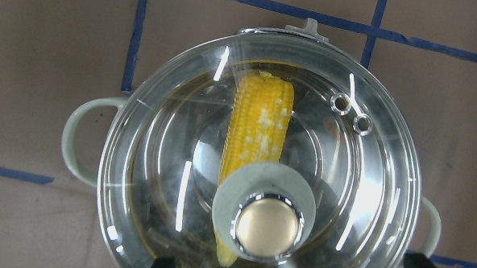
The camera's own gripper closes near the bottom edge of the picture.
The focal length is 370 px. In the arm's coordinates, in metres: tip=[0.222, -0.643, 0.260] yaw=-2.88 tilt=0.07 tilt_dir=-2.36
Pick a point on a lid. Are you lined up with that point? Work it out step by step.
Lid: at (291, 230)
Spot straight below the gripper: (273, 218)
Offset right in the picture ≈ 0.010 m
Offset up in the picture ≈ -0.008 m
Picture right, in the arm's axes = (cos(yaw), sin(yaw)) = (cos(-2.88), sin(-2.88)) = (-0.966, -0.259)
Picture up, in the arm's axes = (-sin(yaw), cos(yaw)) = (0.259, -0.966)
Move = offset right × picture right + offset up × picture up = 0.010 × (-0.966, -0.259) + (-0.008) × (0.259, -0.966) = (-0.012, 0.005) m
New position = tip + move = (0.222, -0.643) + (-0.012, 0.005) = (0.210, -0.638) m
Distance to move = √((-0.012)² + 0.005²) = 0.013 m
Lined up (within 0.02 m)? 0.013 < 0.02, so yes
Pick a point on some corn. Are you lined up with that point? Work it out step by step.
Corn: at (263, 99)
Spot straight below the gripper: (273, 218)
Offset right in the picture ≈ 0.002 m
Offset up in the picture ≈ 0.071 m
Picture right, in the arm's axes = (cos(yaw), sin(yaw)) = (cos(-2.88), sin(-2.88)) = (-0.966, -0.259)
Picture up, in the arm's axes = (-sin(yaw), cos(yaw)) = (0.259, -0.966)
Move = offset right × picture right + offset up × picture up = 0.002 × (-0.966, -0.259) + 0.071 × (0.259, -0.966) = (0.016, -0.069) m
New position = tip + move = (0.222, -0.643) + (0.016, -0.069) = (0.238, -0.712) m
Distance to move = √(0.016² + (-0.069)²) = 0.071 m
Lined up (within 0.02 m)? 0.071 ≥ 0.02, so no
